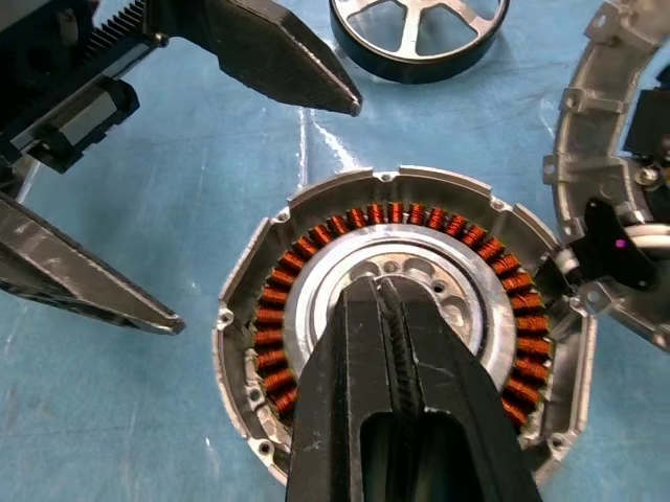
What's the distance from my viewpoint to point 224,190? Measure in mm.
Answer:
About 177 mm.
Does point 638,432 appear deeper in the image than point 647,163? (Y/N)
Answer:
Y
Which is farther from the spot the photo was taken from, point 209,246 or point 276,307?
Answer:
It's point 209,246.
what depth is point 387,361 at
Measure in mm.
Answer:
Approximately 67 mm.
